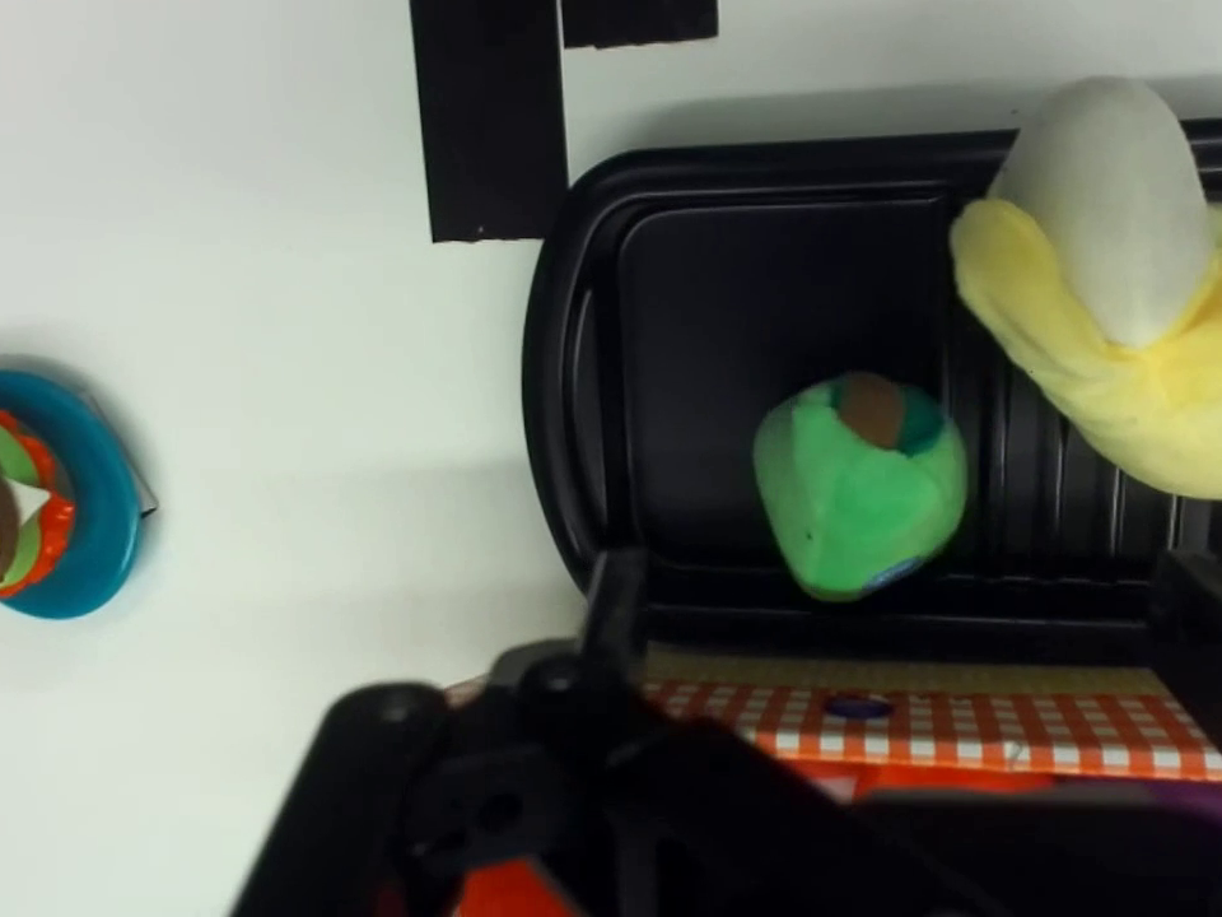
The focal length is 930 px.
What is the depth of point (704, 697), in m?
0.249
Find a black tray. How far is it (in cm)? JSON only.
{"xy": [745, 275], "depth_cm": 29.6}
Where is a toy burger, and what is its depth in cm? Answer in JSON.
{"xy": [15, 488], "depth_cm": 33.4}
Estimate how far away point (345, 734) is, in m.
0.103
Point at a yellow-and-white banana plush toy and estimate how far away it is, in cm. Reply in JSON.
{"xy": [1136, 303], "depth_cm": 21.3}
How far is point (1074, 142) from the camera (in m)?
0.208
